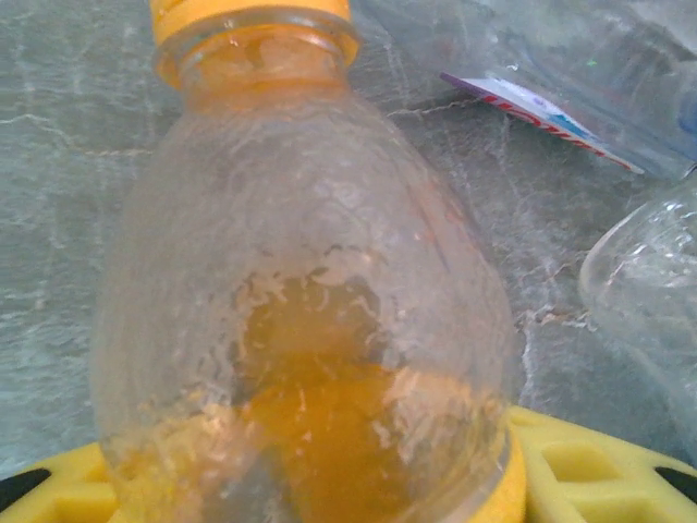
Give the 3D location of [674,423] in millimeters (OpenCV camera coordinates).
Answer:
(105, 51, 134)

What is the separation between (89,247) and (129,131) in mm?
28

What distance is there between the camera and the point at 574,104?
0.13 metres

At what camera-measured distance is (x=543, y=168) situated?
126mm

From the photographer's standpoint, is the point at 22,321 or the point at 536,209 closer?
the point at 22,321

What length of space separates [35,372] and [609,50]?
18.0cm

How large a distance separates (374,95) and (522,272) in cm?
6.5

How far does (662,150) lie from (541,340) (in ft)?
0.25

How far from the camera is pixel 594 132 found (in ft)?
0.43

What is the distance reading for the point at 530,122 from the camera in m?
0.12

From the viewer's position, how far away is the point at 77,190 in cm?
9.6

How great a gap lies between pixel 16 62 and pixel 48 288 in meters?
0.05

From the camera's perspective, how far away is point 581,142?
126mm

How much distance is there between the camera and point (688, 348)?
5.33 inches

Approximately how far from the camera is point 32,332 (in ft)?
0.31

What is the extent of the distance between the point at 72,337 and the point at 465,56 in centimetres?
12.4

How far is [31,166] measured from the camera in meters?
0.09

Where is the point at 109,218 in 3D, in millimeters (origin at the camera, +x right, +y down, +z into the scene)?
(-54, -10, 98)

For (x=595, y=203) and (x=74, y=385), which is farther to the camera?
(x=595, y=203)

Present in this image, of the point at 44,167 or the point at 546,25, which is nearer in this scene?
the point at 44,167

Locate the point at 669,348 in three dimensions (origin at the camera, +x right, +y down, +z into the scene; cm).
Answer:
(10.3, 2.7, 13.5)
